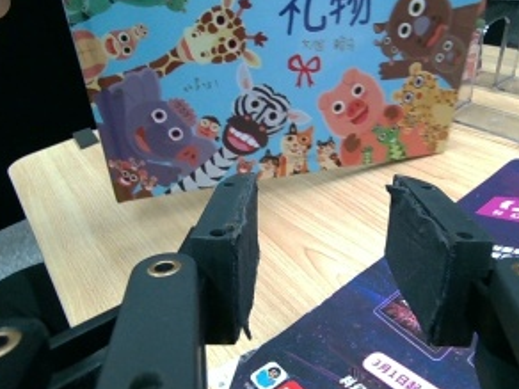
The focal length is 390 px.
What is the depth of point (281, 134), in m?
0.28
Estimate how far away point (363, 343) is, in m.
0.17
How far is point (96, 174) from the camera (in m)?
0.36
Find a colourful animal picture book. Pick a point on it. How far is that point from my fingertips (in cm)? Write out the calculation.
Where the fingertips would meet: pixel (322, 222), depth: about 11.2 cm
Colourful animal picture book: pixel (276, 79), depth: about 26.4 cm
Ahead = object depth - fingertip depth = 26.4 - 11.2 = 15.2 cm
Right of the fingertips: about -1.9 cm
Down from the fingertips: about -8.8 cm
Distance = sqrt(ahead^2 + right^2 + down^2) = sqrt(15.2^2 + (-1.9)^2 + (-8.8)^2) = 17.7 cm
